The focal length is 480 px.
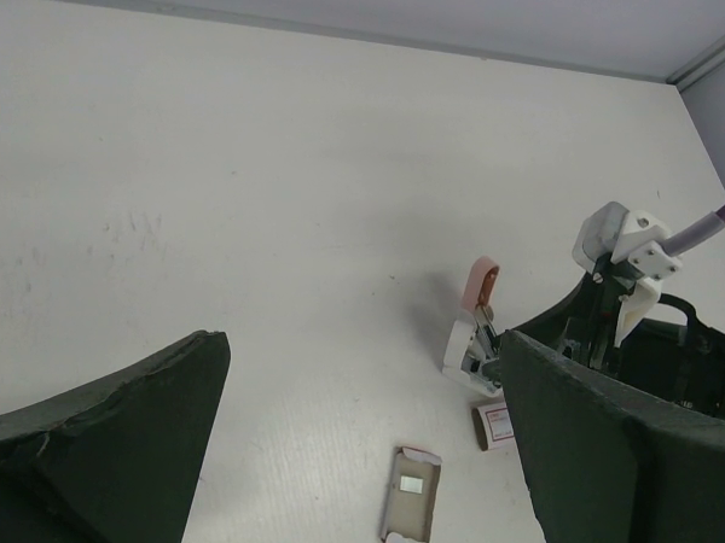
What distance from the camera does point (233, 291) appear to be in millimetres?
393

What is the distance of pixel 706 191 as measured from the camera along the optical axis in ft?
2.332

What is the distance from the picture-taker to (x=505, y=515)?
0.410 meters

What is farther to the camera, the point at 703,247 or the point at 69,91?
the point at 703,247

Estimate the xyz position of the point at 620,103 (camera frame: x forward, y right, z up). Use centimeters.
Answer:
(70.7, 38.4, 25.1)

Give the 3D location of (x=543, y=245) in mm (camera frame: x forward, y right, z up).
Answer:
(543, 207, 30)

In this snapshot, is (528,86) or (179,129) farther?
(528,86)

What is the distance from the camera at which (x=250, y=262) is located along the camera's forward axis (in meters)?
0.408

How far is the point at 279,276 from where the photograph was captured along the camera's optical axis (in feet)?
1.354

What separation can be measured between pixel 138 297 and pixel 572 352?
0.316 metres

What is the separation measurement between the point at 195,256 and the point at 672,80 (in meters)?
0.849

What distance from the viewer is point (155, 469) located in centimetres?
10.1

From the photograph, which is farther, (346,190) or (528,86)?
(528,86)

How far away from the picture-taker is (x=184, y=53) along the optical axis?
45.9cm

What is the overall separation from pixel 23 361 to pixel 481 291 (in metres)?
0.362

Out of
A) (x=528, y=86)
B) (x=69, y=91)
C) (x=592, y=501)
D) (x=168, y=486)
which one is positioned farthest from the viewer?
(x=528, y=86)

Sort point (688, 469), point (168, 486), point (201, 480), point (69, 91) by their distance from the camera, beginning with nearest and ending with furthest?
1. point (688, 469)
2. point (168, 486)
3. point (201, 480)
4. point (69, 91)

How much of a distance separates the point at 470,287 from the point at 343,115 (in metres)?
0.227

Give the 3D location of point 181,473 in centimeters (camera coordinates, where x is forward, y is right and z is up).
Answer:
(11.5, -4.5, -5.0)

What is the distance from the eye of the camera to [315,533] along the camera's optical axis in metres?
0.350

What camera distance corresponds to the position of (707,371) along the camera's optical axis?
27.9 cm

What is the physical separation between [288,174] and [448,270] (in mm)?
185

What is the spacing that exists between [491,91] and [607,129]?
19.6 cm
